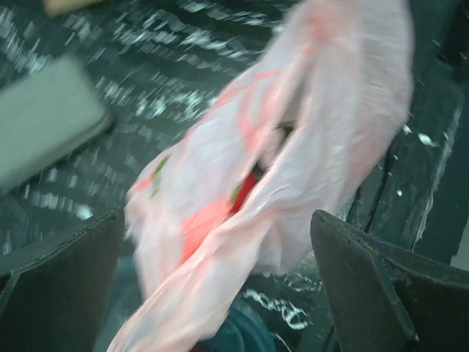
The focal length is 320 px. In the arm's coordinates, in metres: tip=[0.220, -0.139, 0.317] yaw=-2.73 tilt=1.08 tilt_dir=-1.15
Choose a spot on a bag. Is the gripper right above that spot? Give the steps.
Bag: pixel (267, 161)
Going straight down, the gripper lands at: (220, 228)
Gap right in the image ~ 0.040 m
Gap up in the image ~ 0.057 m
Image right, in the arm's axes = (cos(yaw), sin(yaw)) = (cos(-2.73), sin(-2.73)) = (-0.916, -0.400)
Image up, in the arm's axes = (-sin(yaw), cos(yaw)) = (0.400, -0.916)
Move = gap right * image right + gap up * image up = 0.040 * (-0.916, -0.400) + 0.057 * (0.400, -0.916) = (-0.014, -0.068) m
Goal = tip + move = (0.220, -0.139) + (-0.014, -0.068) = (0.206, -0.207) m
Length of the move = sqrt((-0.014)**2 + (-0.068)**2) = 0.069 m
Lined up (within 0.02 m)? 0.069 >= 0.02, so no
